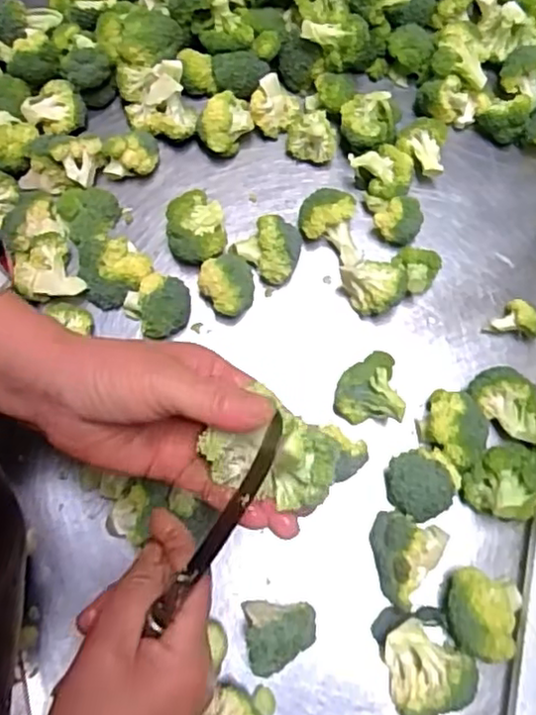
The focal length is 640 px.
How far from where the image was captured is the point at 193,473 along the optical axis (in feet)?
1.18

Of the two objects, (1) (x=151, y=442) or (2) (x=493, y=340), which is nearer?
(1) (x=151, y=442)

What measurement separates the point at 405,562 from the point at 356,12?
428 millimetres

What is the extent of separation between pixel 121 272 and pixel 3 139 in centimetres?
14.8

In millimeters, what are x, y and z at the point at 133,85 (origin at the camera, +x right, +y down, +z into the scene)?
(-121, -241, 534)

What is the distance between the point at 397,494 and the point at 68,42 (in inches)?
18.02

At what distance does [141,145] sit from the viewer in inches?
20.53

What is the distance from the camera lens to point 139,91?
1.759 feet

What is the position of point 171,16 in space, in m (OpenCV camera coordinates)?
(-0.088, -0.306, 0.527)

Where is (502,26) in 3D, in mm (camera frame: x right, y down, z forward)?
(222, -309, 541)

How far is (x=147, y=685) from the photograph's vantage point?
0.33 m

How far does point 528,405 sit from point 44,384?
34.1cm

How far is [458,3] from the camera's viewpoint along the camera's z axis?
55.1cm

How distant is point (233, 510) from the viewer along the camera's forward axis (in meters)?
0.34

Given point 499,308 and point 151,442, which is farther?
point 499,308

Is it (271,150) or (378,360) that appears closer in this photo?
(378,360)

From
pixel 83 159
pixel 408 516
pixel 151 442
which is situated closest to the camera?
pixel 151 442

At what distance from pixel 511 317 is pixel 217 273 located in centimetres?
23.5

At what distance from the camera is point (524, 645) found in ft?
1.50

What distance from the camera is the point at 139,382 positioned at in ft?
1.06

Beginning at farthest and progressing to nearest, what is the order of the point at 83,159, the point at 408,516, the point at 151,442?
the point at 83,159 > the point at 408,516 > the point at 151,442

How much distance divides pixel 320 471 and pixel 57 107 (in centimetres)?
38.9

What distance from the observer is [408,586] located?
466 mm
